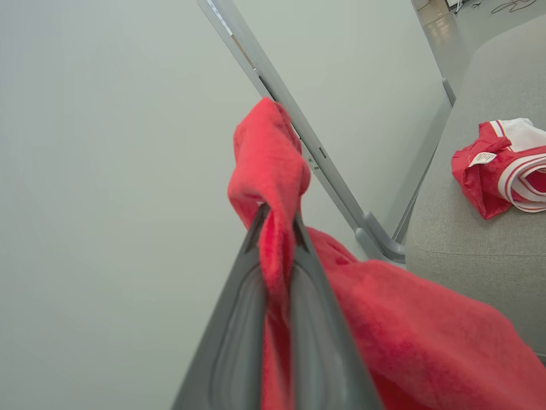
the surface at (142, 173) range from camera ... 19.0in.
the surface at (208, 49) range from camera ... 22.9in.
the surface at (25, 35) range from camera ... 15.0in.
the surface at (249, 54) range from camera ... 25.6in.
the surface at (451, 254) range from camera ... 18.9in.
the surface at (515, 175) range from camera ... 15.4in.
